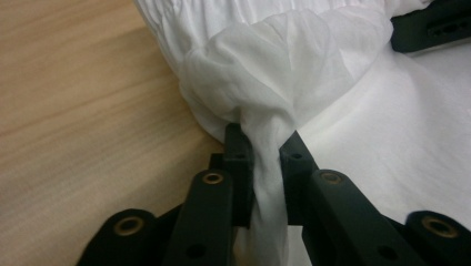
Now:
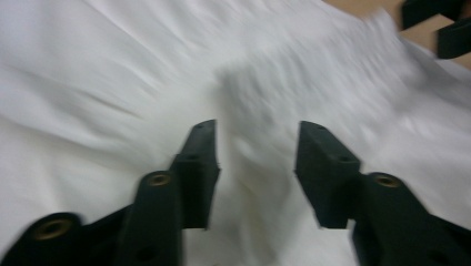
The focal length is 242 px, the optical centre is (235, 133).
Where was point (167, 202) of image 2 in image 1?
on the gripper
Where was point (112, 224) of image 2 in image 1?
on the gripper
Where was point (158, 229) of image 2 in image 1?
on the gripper
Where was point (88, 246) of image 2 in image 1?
on the gripper
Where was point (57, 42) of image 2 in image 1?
out of view
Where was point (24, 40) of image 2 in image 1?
out of view
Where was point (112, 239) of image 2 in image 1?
on the gripper
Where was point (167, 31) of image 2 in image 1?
out of view
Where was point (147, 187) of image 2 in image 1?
on the gripper
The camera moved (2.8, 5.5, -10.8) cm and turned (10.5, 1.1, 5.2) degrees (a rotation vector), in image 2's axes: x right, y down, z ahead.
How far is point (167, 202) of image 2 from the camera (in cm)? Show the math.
Match in image 1: it moves with the camera, so can't triangulate
Estimated depth ≈ 6.9 cm
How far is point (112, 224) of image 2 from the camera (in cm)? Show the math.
Match in image 1: it moves with the camera, so can't triangulate
Estimated depth ≈ 7.0 cm
